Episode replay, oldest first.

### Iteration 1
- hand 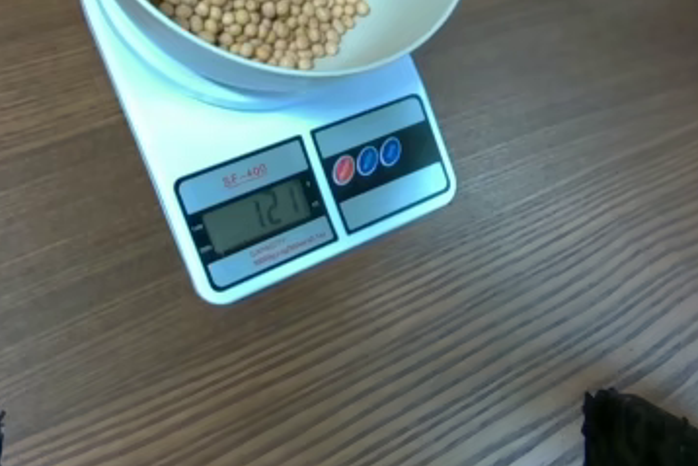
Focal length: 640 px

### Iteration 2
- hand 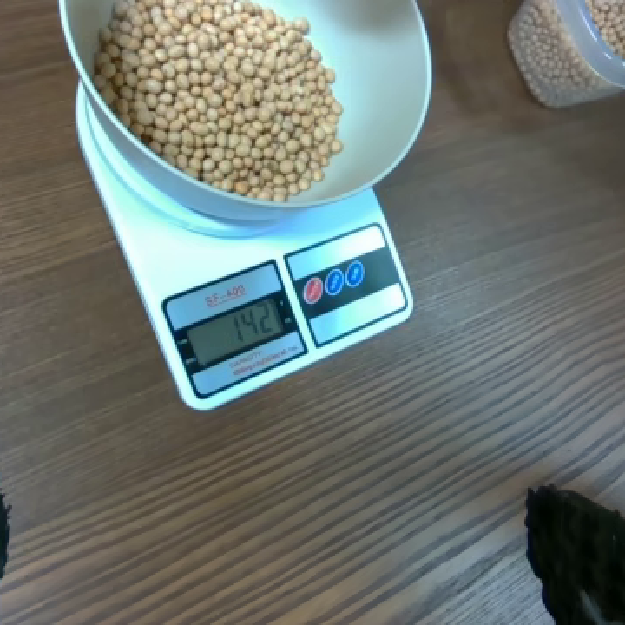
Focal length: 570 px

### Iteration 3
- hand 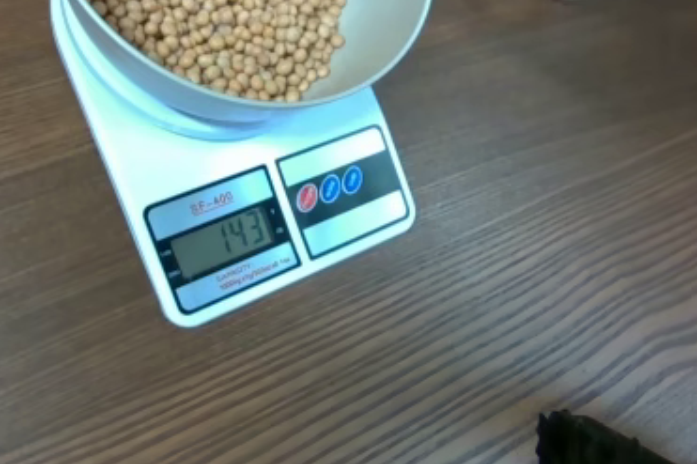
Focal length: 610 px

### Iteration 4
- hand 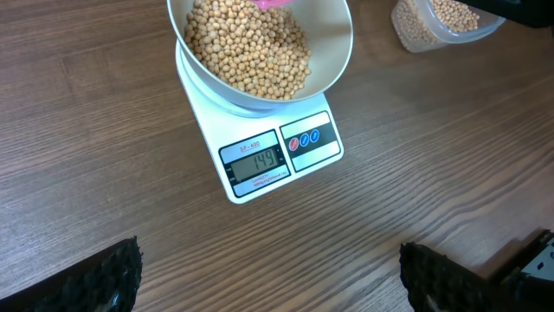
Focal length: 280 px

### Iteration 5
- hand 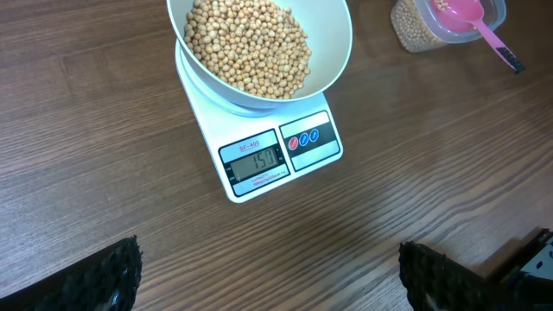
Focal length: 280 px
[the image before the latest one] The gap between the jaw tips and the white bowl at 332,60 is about 22.9 centimetres.
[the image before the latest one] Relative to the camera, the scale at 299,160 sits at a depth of 32.1 centimetres.
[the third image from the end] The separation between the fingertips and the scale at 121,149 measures 21.5 centimetres.
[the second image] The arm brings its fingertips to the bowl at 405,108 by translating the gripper 6.0 centimetres to the right, 4.2 centimetres up and 21.7 centimetres forward.
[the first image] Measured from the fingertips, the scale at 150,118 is 21.6 centimetres away.
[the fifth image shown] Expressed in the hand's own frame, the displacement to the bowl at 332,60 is 5.5 centimetres to the right, 3.6 centimetres up and 22.1 centimetres forward.
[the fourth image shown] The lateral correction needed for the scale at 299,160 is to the right.
